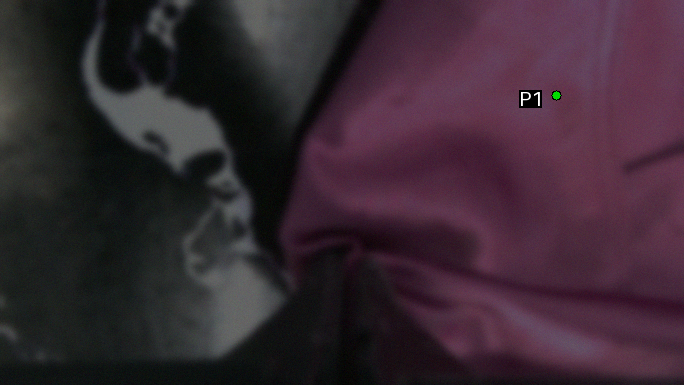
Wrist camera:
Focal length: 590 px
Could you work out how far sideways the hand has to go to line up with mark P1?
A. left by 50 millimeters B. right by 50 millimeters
B. right by 50 millimeters
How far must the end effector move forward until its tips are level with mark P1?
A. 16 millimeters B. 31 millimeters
B. 31 millimeters
